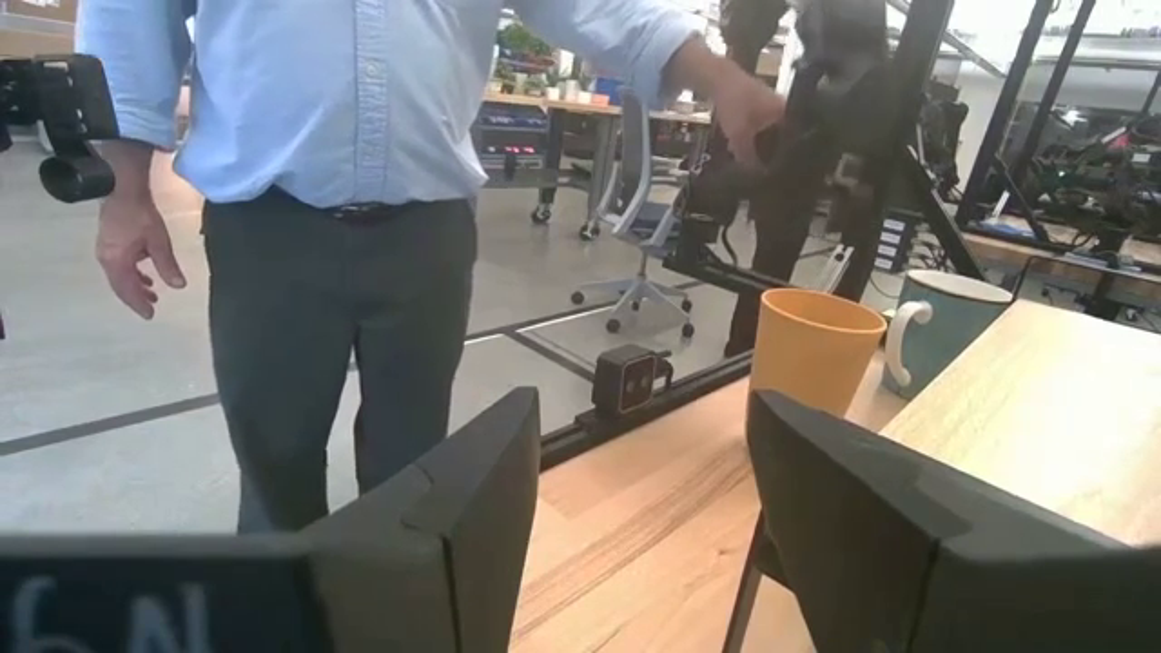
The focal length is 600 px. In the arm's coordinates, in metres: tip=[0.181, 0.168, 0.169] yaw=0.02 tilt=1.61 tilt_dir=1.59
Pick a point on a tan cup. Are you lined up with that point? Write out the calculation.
Tan cup: pixel (817, 350)
Where the gripper would land if lowered vertically: below the picture
Error right in the picture ≈ 0.155 m
Error up in the picture ≈ 0.265 m
Picture right, in the arm's axes = (cos(yaw), sin(yaw)) = (cos(0.02), sin(0.02)) = (1.000, 0.020)
Picture up, in the arm's axes = (-sin(yaw), cos(yaw)) = (-0.020, 1.000)
Move = error right · picture right + error up · picture up = 0.155 · (1.000, 0.020) + 0.265 · (-0.020, 1.000) = (0.150, 0.268) m
New position = tip + move = (0.181, 0.168) + (0.150, 0.268) = (0.331, 0.436) m
Distance to move = √(0.150² + 0.268²) = 0.307 m
Lined up (within 0.02 m)? 0.307 ≥ 0.02, so no
